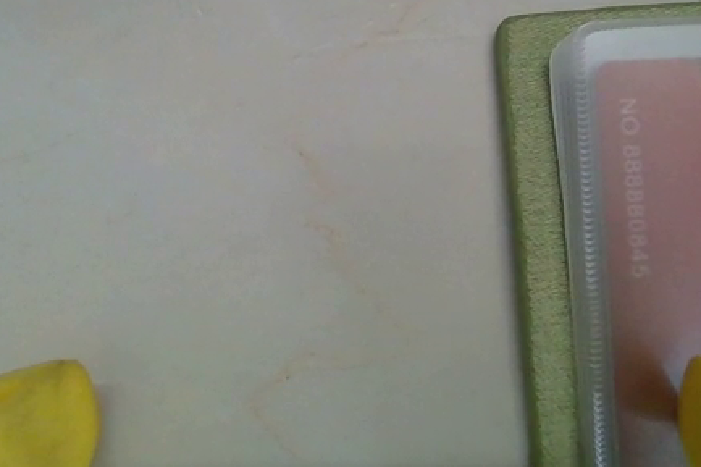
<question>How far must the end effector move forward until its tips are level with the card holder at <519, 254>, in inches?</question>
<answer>About 0.7 inches</answer>
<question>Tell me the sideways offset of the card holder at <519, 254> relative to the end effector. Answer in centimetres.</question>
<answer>2.2 centimetres right</answer>
